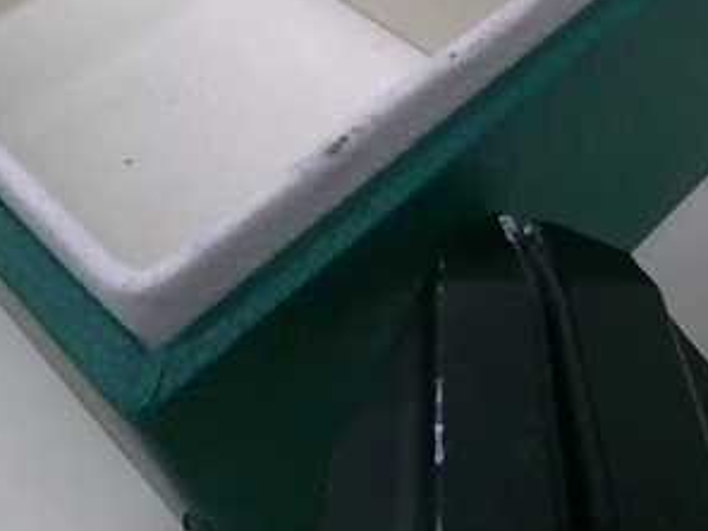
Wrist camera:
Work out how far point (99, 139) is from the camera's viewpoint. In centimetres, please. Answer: I'd estimate 17.3 centimetres.
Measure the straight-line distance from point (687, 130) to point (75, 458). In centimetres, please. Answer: About 10.1 centimetres apart.
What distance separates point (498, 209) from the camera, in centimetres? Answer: Roughly 10.1 centimetres from the viewpoint.
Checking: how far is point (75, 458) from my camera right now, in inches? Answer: It's roughly 5.5 inches from the lens.
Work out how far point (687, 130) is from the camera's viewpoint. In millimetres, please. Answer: Roughly 134 millimetres.
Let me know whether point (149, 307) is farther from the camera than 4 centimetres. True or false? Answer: true
